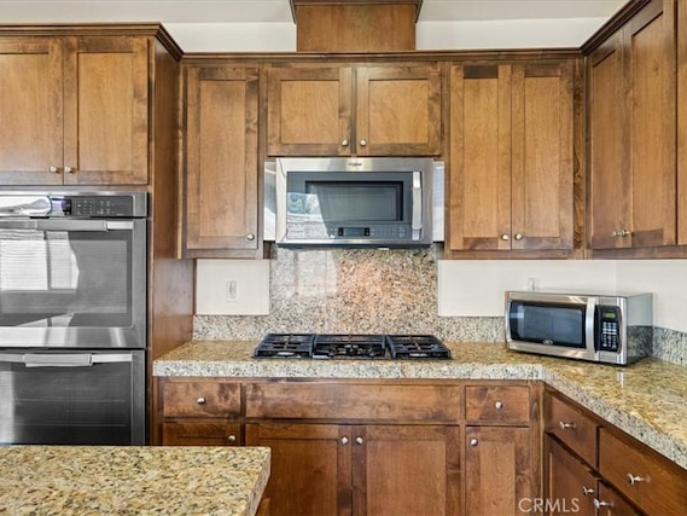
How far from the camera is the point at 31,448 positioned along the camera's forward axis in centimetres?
109

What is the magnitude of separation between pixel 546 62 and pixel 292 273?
1.69m

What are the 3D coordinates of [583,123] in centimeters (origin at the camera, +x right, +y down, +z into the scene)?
(118, -66, 235)

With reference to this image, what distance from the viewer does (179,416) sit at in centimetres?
209

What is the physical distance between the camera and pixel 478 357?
7.38 feet

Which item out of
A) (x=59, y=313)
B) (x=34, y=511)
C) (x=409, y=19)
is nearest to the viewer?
(x=34, y=511)

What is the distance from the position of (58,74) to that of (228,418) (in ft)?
5.61

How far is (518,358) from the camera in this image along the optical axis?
7.28 feet

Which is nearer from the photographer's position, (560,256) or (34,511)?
(34,511)

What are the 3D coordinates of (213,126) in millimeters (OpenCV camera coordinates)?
(-656, -662, 2373)

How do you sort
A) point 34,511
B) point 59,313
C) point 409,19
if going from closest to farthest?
point 34,511, point 59,313, point 409,19

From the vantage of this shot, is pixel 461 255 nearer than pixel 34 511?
No

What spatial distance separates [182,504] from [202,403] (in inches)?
51.4

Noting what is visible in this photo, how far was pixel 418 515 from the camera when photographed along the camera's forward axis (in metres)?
2.07

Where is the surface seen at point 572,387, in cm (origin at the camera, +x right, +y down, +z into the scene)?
(86, 49, 180)

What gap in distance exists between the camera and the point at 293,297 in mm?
2680

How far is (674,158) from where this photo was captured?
1684 mm

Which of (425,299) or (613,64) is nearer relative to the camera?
(613,64)

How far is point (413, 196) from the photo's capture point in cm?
232

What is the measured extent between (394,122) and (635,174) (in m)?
1.07

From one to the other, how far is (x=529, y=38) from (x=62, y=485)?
2906 mm

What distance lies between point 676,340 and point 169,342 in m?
2.31

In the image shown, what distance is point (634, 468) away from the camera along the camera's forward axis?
1422 millimetres
